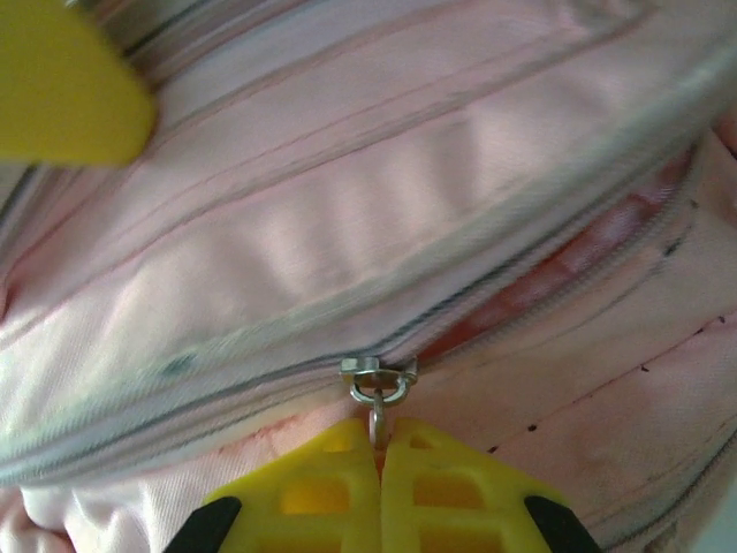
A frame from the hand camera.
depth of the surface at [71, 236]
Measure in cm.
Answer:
10.2
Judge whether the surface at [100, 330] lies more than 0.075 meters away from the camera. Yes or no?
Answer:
Yes.
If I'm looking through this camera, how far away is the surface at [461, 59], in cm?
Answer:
9.3
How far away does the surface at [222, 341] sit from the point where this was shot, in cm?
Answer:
8.6
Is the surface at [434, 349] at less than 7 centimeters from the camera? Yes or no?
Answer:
No.
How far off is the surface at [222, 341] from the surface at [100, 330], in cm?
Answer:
3.2
